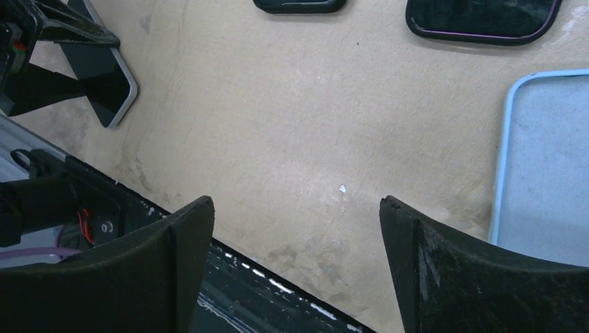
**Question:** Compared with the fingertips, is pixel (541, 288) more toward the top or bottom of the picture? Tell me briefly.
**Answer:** Pixel (541, 288) is closer to the bottom edge than the fingertips.

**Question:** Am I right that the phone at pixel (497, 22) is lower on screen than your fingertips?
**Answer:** No.

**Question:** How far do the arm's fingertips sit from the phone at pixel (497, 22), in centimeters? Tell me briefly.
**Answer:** Something like 14.5 centimeters.

